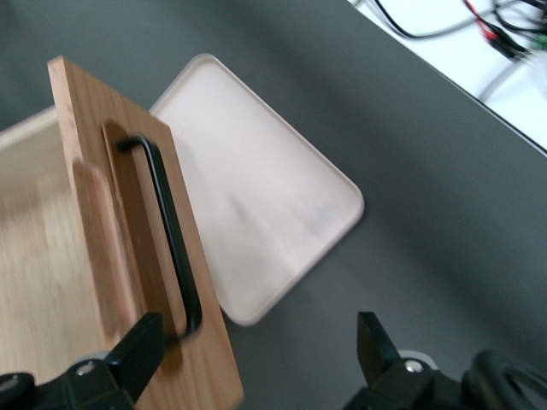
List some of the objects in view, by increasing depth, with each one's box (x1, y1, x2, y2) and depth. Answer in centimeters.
- wooden drawer: [0, 57, 243, 409], 24.5 cm
- beige plastic tray: [151, 55, 364, 325], 50.4 cm

